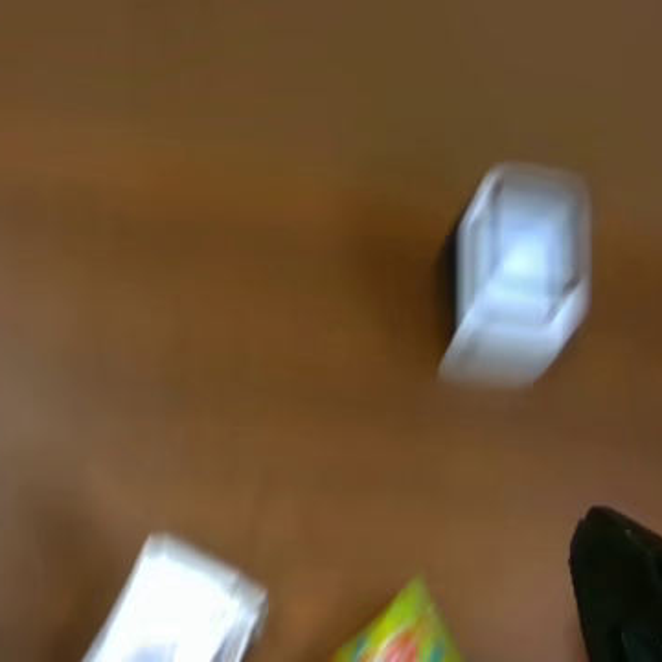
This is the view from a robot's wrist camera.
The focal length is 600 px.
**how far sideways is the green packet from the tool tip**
8.6 centimetres right

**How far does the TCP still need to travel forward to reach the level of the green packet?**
17.0 centimetres

